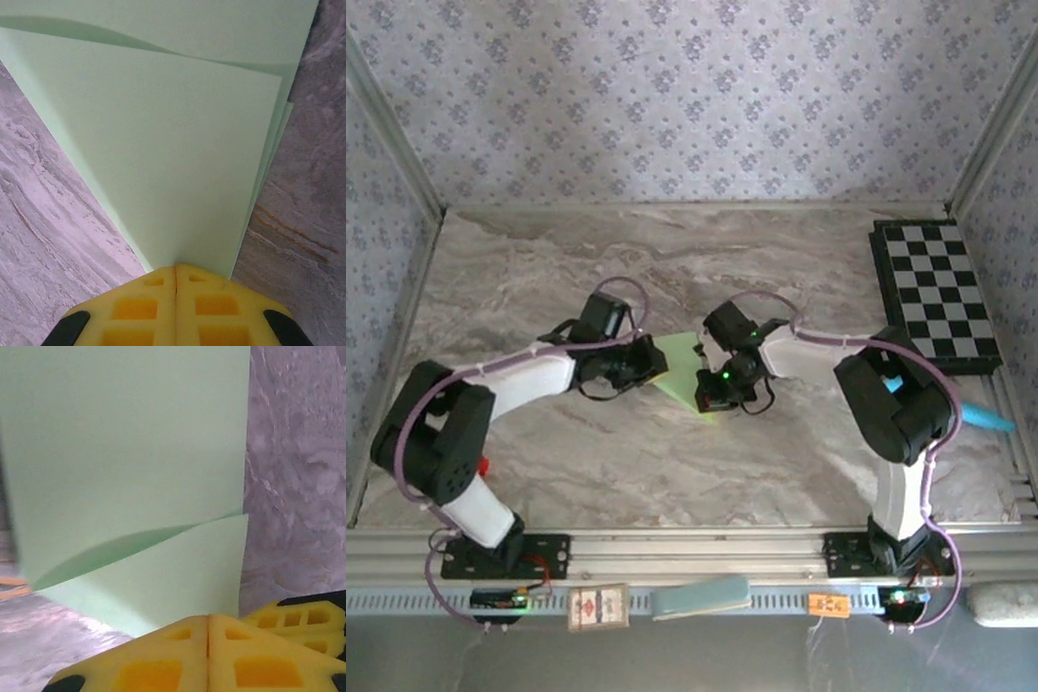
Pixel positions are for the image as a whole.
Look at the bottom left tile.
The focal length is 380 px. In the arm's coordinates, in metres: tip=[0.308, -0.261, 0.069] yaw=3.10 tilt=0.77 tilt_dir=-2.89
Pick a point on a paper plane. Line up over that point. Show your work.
Paper plane: pixel (118, 405)
Spot straight below the gripper: (99, 565)
Gap right in the picture ≈ 0.011 m
Gap up in the picture ≈ 0.053 m
Picture right, in the arm's axes = (cos(yaw), sin(yaw)) = (cos(3.10), sin(3.10)) = (-0.999, 0.042)
Picture up, in the arm's axes = (-sin(yaw), cos(yaw)) = (-0.042, -0.999)
Move = gap right * picture right + gap up * picture up = 0.011 * (-0.999, 0.042) + 0.053 * (-0.042, -0.999) = (-0.013, -0.052) m
Goal = tip + move = (0.308, -0.261) + (-0.013, -0.052) = (0.295, -0.313) m
Length of the move = sqrt((-0.013)^2 + (-0.052)^2) = 0.054 m
Lined up already (within 0.02 m)? 0.054 >= 0.02, so no
